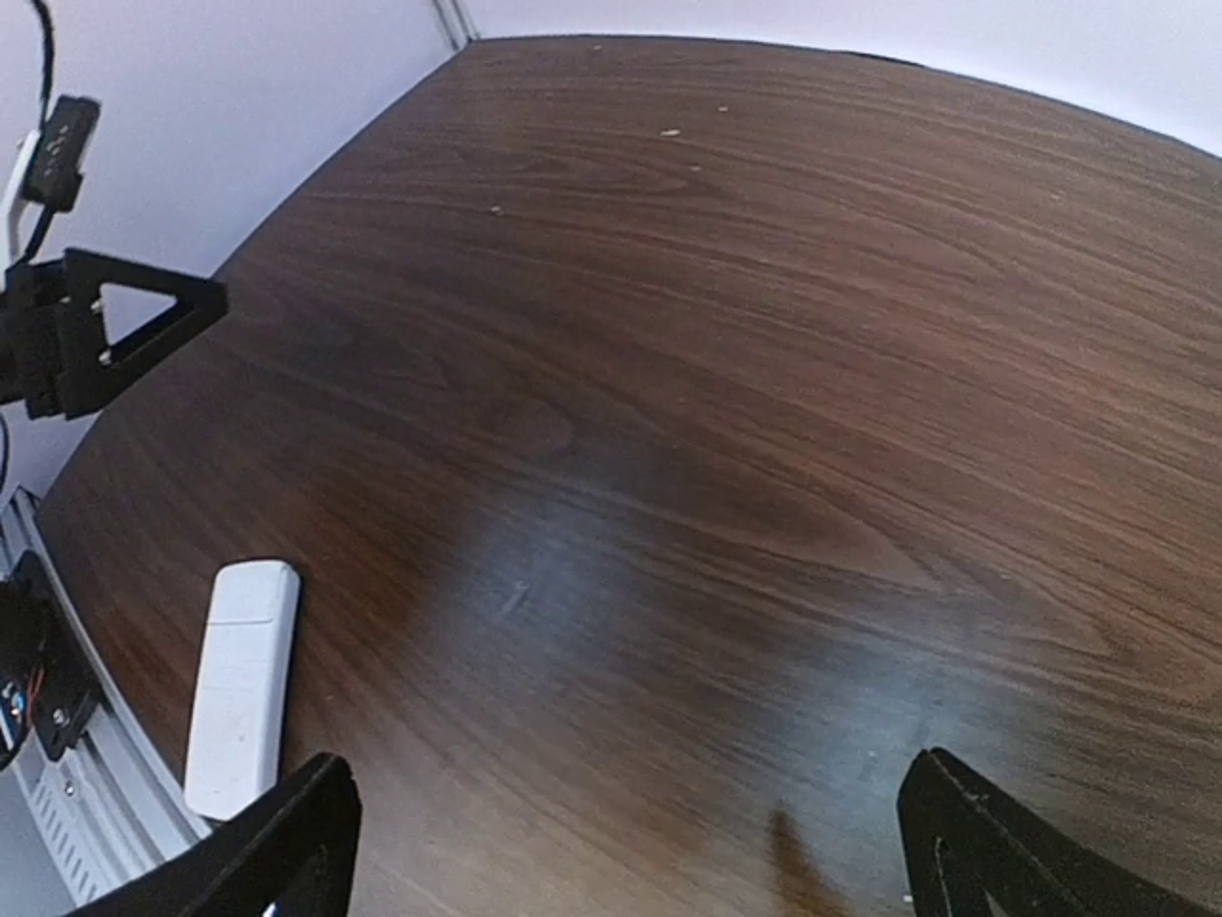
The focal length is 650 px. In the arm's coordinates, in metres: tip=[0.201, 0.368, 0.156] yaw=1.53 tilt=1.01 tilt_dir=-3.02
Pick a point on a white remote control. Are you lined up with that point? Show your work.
White remote control: at (252, 612)
Where the gripper would land if lowered vertically: (731, 813)
Error right in the image ≈ -0.224 m
Error up in the image ≈ 0.084 m
Image right, in the arm's axes = (cos(yaw), sin(yaw)) = (cos(1.53), sin(1.53)) = (0.041, 0.999)
Image up, in the arm's axes = (-sin(yaw), cos(yaw)) = (-0.999, 0.041)
Move = error right · image right + error up · image up = -0.224 · (0.041, 0.999) + 0.084 · (-0.999, 0.041) = (-0.093, -0.220) m
Target = tip + move = (0.201, 0.368) + (-0.093, -0.220) = (0.108, 0.148) m
Length of the move = √((-0.093)² + (-0.220)²) = 0.239 m
Lined up (within 0.02 m)? 0.239 ≥ 0.02, so no
